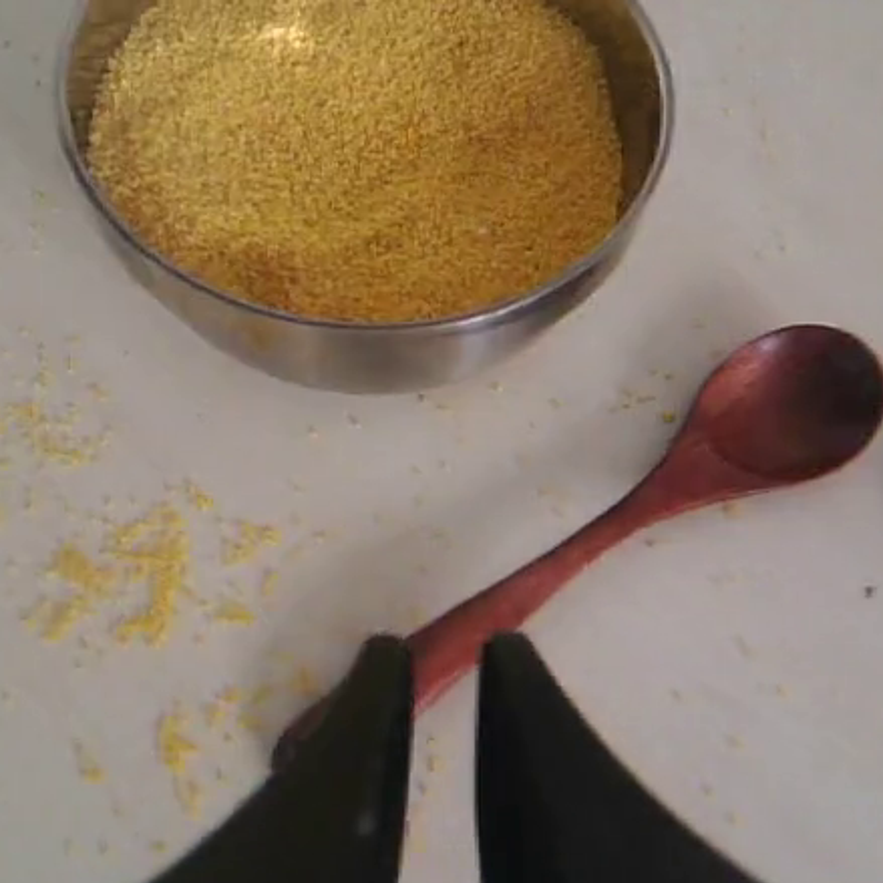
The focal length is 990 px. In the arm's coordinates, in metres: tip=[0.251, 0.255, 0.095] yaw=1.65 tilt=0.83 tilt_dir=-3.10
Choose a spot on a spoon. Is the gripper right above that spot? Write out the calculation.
Spoon: pixel (791, 407)
Where the gripper would land: (418, 811)
Gap right in the image ≈ 0.095 m
Gap up in the image ≈ 0.101 m
Image right, in the arm's axes = (cos(yaw), sin(yaw)) = (cos(1.65), sin(1.65)) = (-0.079, 0.997)
Image up, in the arm's axes = (-sin(yaw), cos(yaw)) = (-0.997, -0.079)
Move = gap right × image right + gap up × image up = 0.095 × (-0.079, 0.997) + 0.101 × (-0.997, -0.079) = (-0.108, 0.087) m
Target = tip + move = (0.251, 0.255) + (-0.108, 0.087) = (0.143, 0.342) m
Distance to move = √((-0.108)² + 0.087²) = 0.139 m
Lined up (within 0.02 m)? 0.139 ≥ 0.02, so no
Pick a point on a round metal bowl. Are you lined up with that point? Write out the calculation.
Round metal bowl: pixel (318, 352)
Where the gripper would land: (418, 811)
Gap right in the image ≈ -0.023 m
Gap up in the image ≈ 0.083 m
Image right, in the arm's axes = (cos(yaw), sin(yaw)) = (cos(1.65), sin(1.65)) = (-0.079, 0.997)
Image up, in the arm's axes = (-sin(yaw), cos(yaw)) = (-0.997, -0.079)
Move = gap right × image right + gap up × image up = -0.023 × (-0.079, 0.997) + 0.083 × (-0.997, -0.079) = (-0.081, -0.029) m
Target = tip + move = (0.251, 0.255) + (-0.081, -0.029) = (0.170, 0.226) m
Distance to move = √((-0.081)² + (-0.029)²) = 0.086 m
Lined up (within 0.02 m)? 0.086 ≥ 0.02, so no
